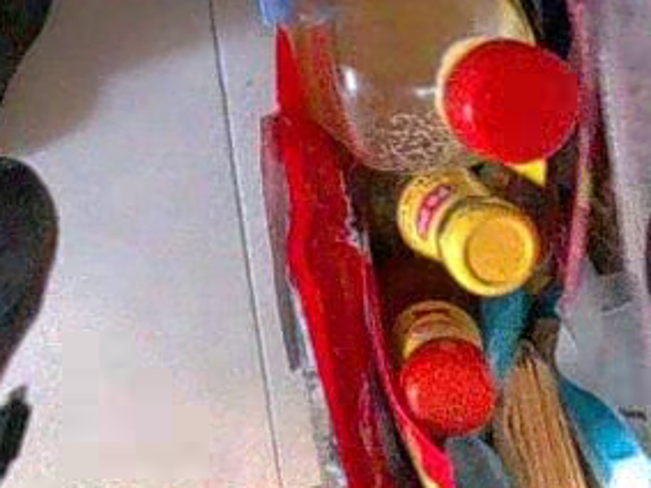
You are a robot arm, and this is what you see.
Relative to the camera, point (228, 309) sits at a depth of 70.4 cm.
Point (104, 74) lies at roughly 63.6 cm from the camera.
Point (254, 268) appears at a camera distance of 69.6 cm.
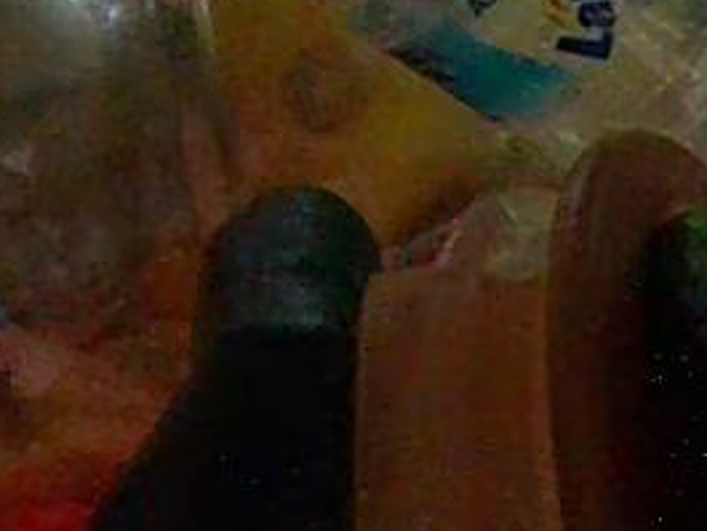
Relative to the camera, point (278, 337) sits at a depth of 7.7 cm.
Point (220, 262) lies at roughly 9.1 cm from the camera.
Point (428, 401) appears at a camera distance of 7.7 cm.
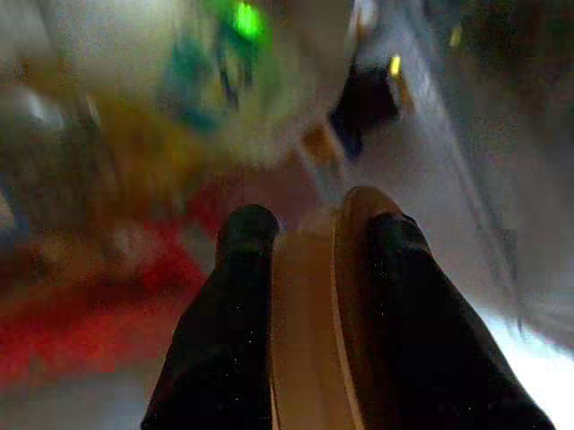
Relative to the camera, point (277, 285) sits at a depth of 8.1 cm.
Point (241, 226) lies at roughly 9.0 cm from the camera.
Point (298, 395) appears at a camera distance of 6.9 cm.
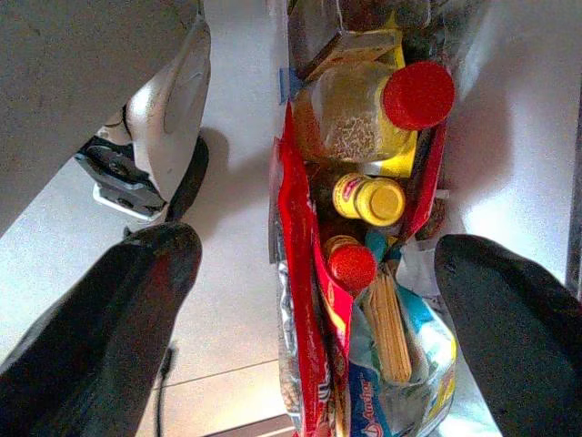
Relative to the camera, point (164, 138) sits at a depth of 23.4 cm.
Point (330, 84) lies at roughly 23.9 cm from the camera.
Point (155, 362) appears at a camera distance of 7.4 cm.
